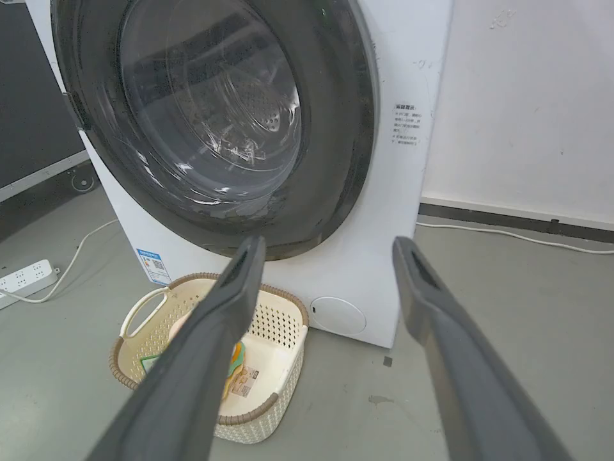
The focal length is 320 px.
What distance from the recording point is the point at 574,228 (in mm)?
859

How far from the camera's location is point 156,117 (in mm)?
533

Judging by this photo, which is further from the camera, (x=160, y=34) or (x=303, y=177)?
(x=160, y=34)

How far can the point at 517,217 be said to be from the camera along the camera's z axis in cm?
90.5

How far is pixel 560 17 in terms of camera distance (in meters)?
0.620

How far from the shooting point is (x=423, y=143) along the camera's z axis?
1.180 feet

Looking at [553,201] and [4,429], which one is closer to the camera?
[4,429]

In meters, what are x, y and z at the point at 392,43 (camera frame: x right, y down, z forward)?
(0.088, -0.192, 0.315)

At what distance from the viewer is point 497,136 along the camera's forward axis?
80.6cm

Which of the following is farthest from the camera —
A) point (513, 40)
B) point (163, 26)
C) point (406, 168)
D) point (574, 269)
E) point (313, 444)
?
point (574, 269)

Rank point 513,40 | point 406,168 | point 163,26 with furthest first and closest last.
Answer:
point 513,40, point 163,26, point 406,168

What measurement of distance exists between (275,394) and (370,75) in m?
0.421

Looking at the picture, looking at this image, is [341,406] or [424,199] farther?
[424,199]

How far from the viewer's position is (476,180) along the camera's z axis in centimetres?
89.4

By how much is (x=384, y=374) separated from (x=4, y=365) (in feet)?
2.683

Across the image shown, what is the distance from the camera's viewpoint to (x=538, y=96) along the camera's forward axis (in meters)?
0.718

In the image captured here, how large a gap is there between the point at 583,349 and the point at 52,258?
1414 mm

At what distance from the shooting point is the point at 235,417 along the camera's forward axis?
1.382ft

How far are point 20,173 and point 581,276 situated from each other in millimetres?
1719

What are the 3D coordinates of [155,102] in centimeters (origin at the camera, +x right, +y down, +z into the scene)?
(-25.1, -21.2, 52.7)

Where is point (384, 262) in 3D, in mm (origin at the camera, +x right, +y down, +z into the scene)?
(120, 49, 488)

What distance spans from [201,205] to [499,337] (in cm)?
65.7

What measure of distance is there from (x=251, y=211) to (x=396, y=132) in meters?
0.240
